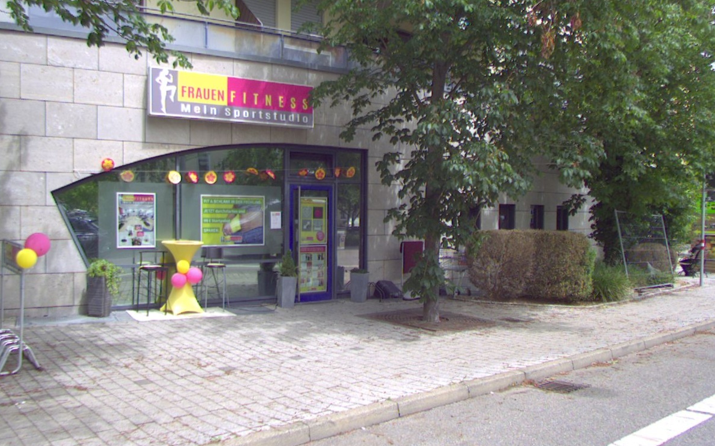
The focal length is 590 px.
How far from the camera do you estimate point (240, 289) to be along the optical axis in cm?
1225

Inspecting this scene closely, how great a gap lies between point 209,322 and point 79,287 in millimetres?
2213

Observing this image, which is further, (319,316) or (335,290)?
(335,290)

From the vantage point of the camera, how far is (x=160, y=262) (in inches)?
382

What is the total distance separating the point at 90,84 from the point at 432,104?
5.25m

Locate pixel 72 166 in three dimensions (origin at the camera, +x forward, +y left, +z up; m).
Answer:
(8.85, 4.40, 0.84)

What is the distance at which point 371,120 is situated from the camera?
39.1ft

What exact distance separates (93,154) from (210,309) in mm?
3034

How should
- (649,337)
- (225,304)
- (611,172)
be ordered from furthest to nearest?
(611,172)
(225,304)
(649,337)

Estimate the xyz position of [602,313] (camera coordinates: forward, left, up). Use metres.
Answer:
(11.05, -4.33, -1.56)

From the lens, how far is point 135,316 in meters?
8.74

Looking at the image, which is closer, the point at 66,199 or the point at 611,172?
the point at 66,199

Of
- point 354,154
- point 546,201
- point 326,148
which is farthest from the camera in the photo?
point 546,201

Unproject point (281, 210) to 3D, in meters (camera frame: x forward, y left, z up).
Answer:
(10.92, 1.41, 0.22)

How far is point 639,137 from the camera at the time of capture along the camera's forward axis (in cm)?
1260

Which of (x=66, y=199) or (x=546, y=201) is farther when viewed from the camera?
(x=546, y=201)

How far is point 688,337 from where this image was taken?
9.25 meters

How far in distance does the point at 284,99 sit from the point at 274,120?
0.43 meters

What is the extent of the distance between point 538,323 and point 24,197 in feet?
26.8

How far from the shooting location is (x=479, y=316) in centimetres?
1009

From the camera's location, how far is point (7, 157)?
27.7 feet

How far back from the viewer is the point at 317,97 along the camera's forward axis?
36.6ft

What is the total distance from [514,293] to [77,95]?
8791mm
